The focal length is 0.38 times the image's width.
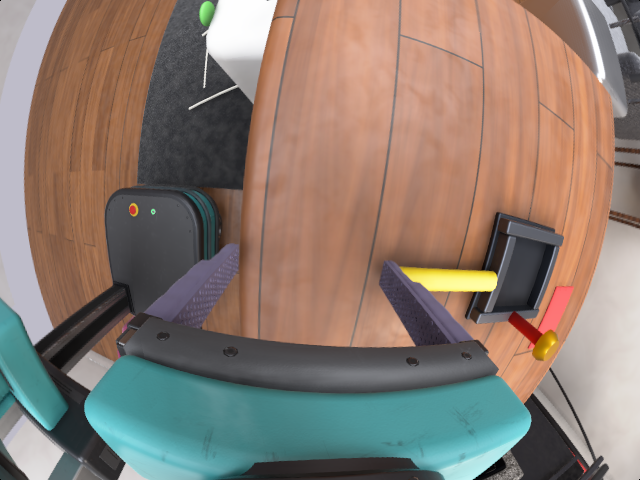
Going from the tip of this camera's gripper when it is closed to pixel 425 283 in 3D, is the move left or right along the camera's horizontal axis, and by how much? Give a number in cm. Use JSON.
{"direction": "right", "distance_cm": 10.4}

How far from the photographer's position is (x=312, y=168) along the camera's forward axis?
0.643 feet

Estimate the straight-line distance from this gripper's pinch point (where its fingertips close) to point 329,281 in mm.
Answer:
29

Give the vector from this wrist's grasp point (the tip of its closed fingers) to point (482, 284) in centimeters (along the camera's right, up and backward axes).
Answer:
(17.1, -2.2, 0.6)

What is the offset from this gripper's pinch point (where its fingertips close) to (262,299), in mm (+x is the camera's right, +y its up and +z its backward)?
(-49, -36, -20)

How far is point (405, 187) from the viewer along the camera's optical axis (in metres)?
0.203

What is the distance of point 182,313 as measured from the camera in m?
0.097

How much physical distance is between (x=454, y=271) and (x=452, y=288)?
0.017m

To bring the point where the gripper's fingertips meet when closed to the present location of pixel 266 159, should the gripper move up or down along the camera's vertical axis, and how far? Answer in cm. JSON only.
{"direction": "up", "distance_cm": 9.0}

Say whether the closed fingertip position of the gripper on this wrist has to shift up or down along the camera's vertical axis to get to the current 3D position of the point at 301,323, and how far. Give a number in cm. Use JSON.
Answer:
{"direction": "down", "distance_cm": 6.3}

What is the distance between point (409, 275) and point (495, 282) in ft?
0.338

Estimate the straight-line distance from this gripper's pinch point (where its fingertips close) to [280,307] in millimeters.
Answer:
59

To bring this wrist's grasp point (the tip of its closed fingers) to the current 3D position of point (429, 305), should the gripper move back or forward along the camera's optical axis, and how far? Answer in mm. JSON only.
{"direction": "back", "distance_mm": 76}

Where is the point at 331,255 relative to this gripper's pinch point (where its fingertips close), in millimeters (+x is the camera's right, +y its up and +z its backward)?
(18, 8, -10)

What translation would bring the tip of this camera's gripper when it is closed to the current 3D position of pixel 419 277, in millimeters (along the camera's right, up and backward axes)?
(97, -11, 5)

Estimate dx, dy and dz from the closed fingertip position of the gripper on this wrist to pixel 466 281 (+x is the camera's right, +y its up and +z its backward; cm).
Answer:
(15.0, -1.8, 0.5)

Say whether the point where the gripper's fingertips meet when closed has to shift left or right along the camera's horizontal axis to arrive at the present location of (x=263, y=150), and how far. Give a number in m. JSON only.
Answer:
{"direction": "left", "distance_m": 0.040}

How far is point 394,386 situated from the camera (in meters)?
0.058

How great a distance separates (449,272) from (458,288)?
0.019m

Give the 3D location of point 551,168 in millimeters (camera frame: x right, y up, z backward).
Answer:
(299, 92, -198)
